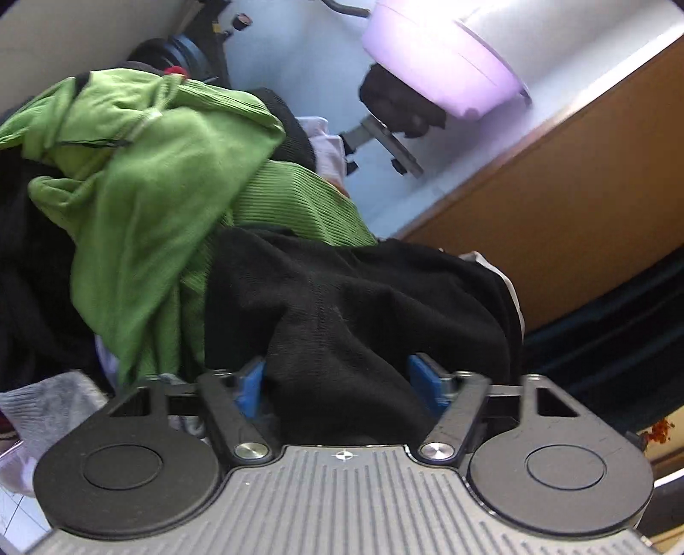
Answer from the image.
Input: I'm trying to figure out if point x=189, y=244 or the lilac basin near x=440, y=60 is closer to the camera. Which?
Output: point x=189, y=244
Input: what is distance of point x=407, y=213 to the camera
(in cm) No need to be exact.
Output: 77 centimeters
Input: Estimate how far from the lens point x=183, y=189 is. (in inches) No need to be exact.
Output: 8 inches
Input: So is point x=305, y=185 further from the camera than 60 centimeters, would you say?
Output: no
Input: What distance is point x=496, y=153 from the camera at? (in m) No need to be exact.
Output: 0.58 meters
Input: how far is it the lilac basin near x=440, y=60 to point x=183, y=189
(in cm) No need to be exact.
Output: 54 centimeters
